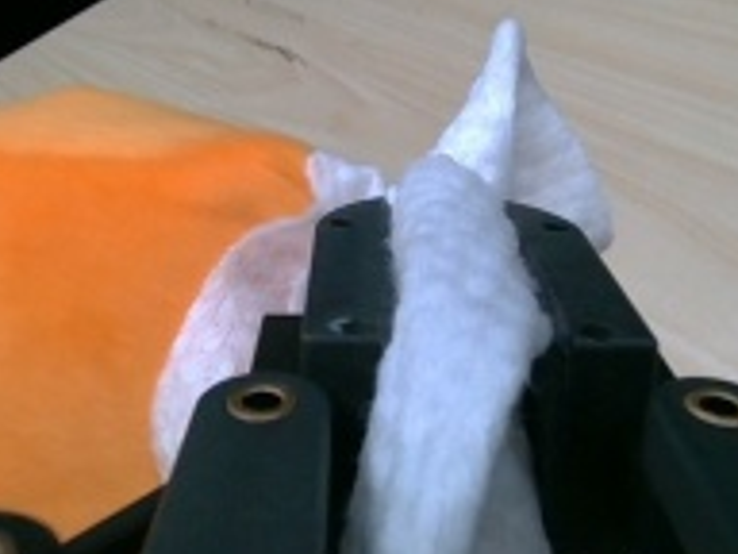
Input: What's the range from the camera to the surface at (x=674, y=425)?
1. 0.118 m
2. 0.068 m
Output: 2. 0.068 m
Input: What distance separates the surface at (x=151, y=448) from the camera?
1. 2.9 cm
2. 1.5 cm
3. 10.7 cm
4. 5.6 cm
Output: 3. 10.7 cm
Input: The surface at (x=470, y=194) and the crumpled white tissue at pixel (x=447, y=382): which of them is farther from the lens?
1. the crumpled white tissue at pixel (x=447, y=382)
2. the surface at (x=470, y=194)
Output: 2. the surface at (x=470, y=194)
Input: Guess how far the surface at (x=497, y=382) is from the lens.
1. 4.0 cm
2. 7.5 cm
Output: 2. 7.5 cm
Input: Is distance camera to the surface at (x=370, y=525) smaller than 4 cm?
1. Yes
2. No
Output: 2. No
